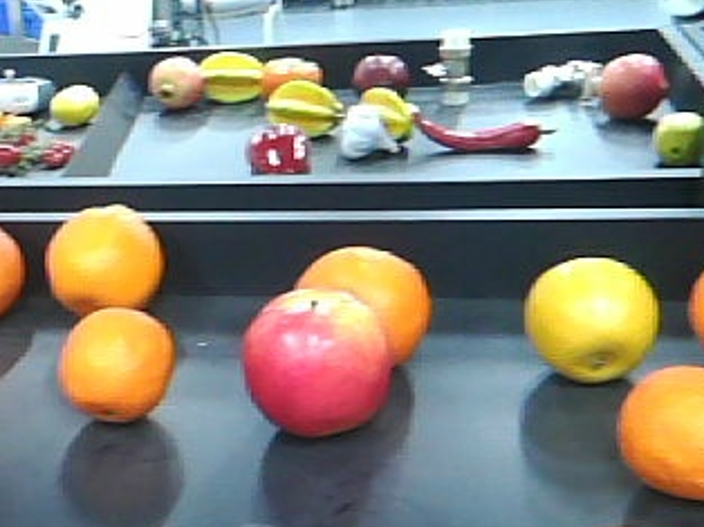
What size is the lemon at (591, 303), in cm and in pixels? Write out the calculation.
True span ~ 8.2 cm
Opposite edges: (591, 259), (591, 382)
Span in pixels = 382 - 259 = 123 px
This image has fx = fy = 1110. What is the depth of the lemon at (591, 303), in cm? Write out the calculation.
Depth = focal length * true span / span in pixels = 1110 * 8.2 / 123 = 74.0 cm
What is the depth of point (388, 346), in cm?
70.9
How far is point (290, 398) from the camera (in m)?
0.68
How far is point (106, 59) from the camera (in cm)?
171.8
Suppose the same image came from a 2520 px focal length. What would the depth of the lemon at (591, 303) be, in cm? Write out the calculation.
Depth = focal length * true span / span in pixels = 2520 * 8.2 / 123 = 168.0 cm
